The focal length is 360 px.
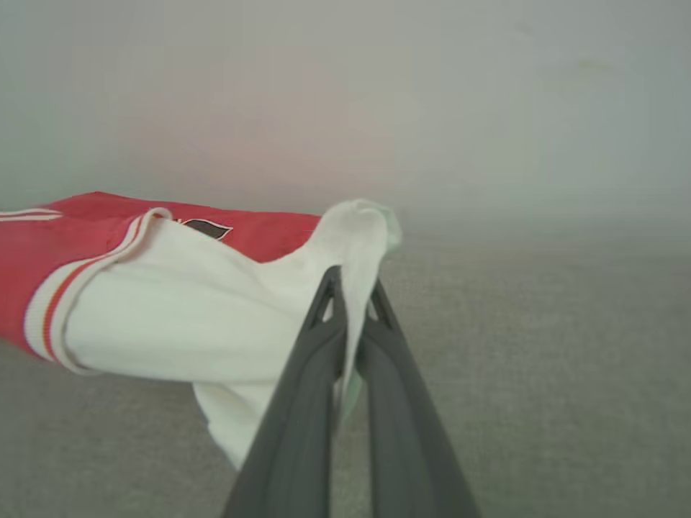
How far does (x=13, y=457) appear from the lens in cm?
16.0

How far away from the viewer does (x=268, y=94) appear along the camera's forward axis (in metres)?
0.310

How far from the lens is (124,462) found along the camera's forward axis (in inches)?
6.17

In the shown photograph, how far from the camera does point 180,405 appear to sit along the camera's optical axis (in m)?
0.175

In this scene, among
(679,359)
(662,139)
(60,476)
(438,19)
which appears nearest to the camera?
(60,476)

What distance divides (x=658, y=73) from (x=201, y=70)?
37.1 cm

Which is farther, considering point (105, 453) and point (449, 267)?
point (449, 267)

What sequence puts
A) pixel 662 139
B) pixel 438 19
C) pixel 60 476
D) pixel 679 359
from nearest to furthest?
pixel 60 476
pixel 679 359
pixel 438 19
pixel 662 139

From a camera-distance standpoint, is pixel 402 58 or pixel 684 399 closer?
pixel 684 399

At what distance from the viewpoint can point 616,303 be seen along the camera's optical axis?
8.21 inches

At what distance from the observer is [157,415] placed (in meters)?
0.171

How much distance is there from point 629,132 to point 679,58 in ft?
0.201

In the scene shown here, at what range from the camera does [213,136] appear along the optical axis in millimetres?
347

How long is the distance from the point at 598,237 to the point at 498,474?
1.077 feet

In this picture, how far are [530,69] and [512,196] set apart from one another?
0.121 m

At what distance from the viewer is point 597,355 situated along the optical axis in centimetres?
18.2

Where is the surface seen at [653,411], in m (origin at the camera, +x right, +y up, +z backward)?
(0.145, -0.072, -0.159)

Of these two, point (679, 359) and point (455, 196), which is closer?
point (679, 359)

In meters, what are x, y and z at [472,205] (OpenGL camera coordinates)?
(0.132, 0.056, -0.365)

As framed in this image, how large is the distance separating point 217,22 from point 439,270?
26.0 centimetres

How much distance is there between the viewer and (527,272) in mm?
234

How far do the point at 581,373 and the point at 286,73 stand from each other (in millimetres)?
300

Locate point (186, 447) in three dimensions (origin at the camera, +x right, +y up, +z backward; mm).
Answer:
(-73, -87, -161)
